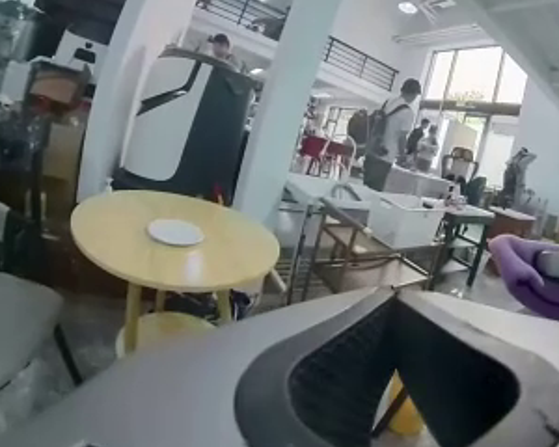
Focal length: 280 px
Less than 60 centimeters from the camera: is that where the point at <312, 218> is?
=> no
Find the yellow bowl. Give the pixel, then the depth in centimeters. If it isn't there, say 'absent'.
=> absent
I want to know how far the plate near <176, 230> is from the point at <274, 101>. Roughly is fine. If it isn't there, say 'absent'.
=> approx. 85 centimeters
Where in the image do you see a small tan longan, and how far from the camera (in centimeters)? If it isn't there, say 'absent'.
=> absent
